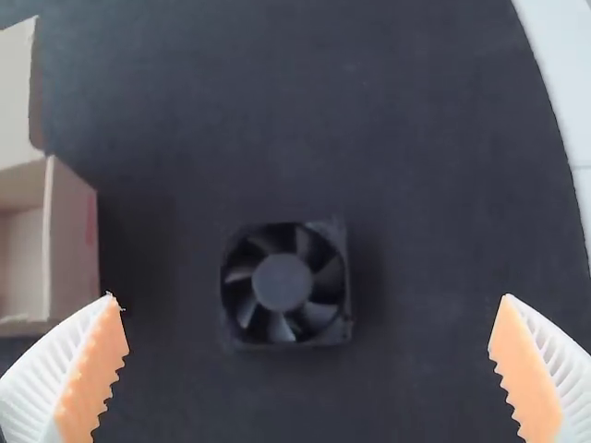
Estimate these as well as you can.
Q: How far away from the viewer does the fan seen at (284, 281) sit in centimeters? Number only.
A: 35.8
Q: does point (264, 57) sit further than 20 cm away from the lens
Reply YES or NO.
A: YES
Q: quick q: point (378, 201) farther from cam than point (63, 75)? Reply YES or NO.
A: NO
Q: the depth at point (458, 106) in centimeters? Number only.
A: 42.9
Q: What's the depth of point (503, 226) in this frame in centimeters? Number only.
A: 39.3
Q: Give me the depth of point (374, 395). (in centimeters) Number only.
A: 36.3
